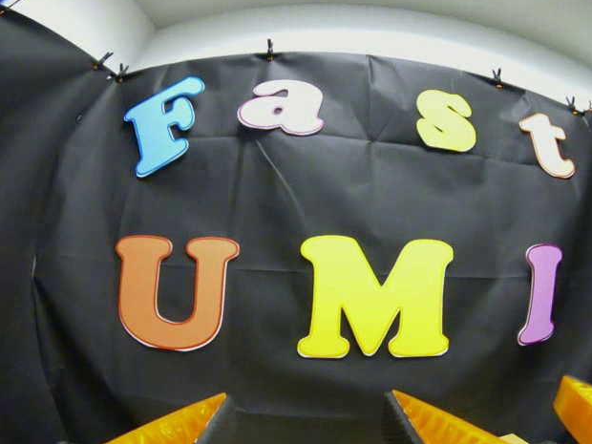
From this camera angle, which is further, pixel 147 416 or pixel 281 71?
pixel 281 71

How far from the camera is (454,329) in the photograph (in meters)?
0.41

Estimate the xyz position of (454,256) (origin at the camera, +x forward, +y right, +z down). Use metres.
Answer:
(0.437, 0.251, 0.054)

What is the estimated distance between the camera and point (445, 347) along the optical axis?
399 mm

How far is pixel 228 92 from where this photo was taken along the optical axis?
496mm

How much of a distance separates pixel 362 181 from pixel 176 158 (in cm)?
29.9

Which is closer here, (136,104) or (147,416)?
(147,416)

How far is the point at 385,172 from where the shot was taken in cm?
46.1

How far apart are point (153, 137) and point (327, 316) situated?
450 mm

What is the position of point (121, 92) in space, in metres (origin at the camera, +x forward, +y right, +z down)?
(0.524, -0.371, -0.335)

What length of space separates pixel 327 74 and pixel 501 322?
58.3 centimetres

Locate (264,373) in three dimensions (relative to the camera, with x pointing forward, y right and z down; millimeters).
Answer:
(394, -51, 249)

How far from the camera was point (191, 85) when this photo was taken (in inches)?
20.00

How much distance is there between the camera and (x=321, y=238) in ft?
1.43

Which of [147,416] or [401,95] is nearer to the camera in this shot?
[147,416]

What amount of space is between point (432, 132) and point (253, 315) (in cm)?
45.7

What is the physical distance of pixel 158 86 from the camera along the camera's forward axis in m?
0.52

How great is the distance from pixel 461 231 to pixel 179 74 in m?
0.62

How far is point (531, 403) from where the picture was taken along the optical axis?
14.06 inches

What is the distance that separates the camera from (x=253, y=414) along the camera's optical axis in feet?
1.26

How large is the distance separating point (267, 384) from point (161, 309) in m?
0.21
